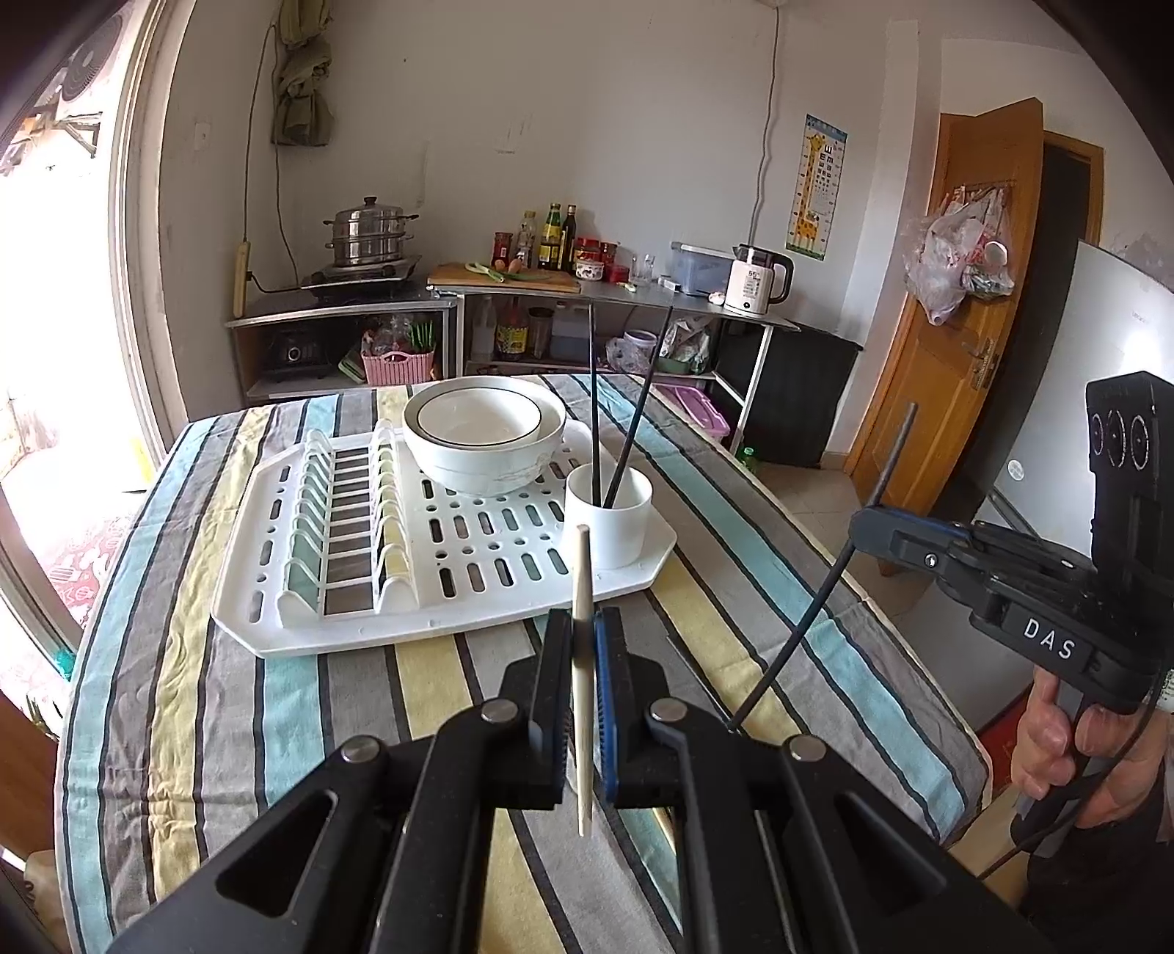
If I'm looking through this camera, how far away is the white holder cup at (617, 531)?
338 mm
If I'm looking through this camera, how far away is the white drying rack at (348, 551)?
342 mm
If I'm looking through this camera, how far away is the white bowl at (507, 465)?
370 mm
